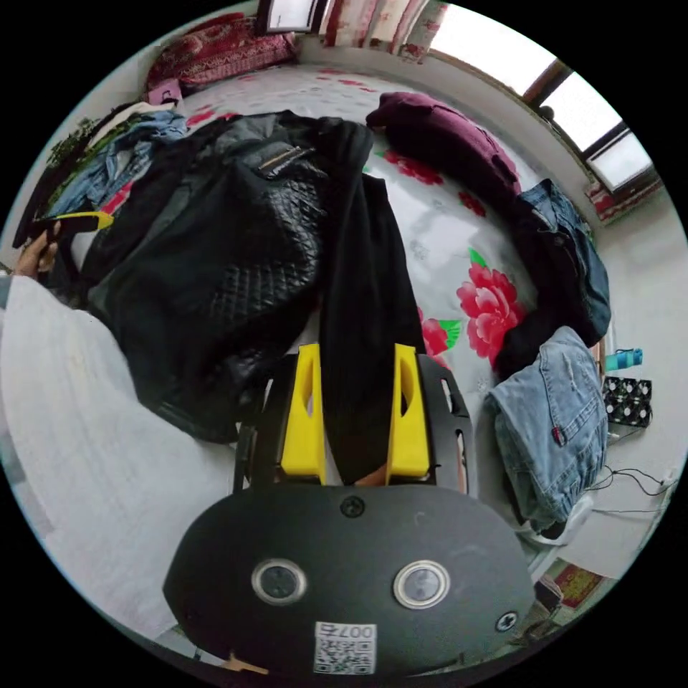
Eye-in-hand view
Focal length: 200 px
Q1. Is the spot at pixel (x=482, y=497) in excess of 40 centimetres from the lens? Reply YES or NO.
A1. NO.

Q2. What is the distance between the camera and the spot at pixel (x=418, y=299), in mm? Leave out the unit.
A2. 231

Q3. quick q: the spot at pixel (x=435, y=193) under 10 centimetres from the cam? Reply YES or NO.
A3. NO.

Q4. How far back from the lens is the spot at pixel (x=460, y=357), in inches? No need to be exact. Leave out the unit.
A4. 9

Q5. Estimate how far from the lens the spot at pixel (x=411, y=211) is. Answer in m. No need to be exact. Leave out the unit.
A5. 0.25

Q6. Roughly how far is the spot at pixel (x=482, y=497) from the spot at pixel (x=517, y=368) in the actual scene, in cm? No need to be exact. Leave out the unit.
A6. 20

